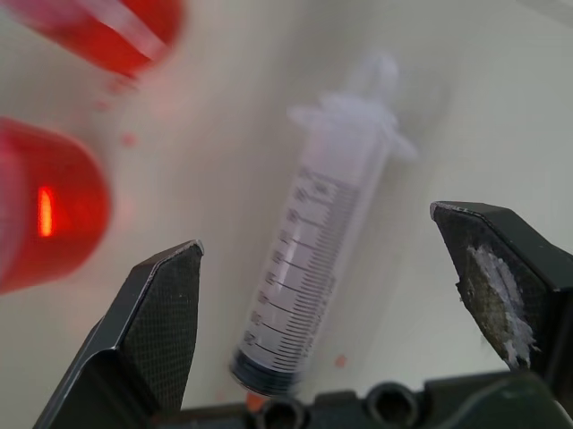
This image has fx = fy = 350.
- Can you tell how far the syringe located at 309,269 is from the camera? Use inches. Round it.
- 5 inches.
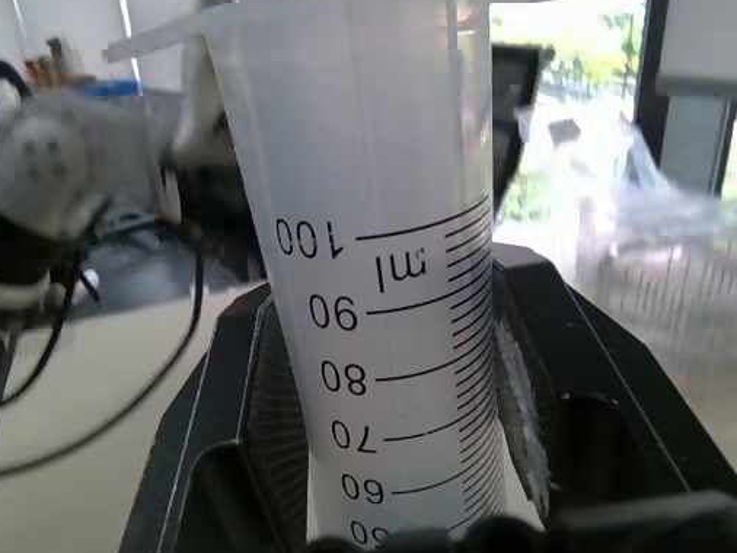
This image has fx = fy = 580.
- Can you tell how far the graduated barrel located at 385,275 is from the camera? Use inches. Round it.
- 3 inches.
